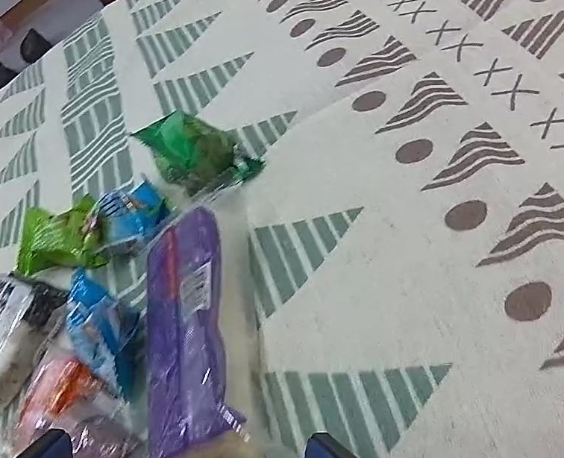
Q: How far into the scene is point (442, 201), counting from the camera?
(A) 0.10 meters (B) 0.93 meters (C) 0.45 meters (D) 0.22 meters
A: D
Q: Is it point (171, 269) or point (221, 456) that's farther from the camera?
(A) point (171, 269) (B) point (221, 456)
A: A
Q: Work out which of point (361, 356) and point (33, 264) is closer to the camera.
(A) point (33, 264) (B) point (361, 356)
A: B
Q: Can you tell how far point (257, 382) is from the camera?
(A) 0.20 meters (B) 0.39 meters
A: A
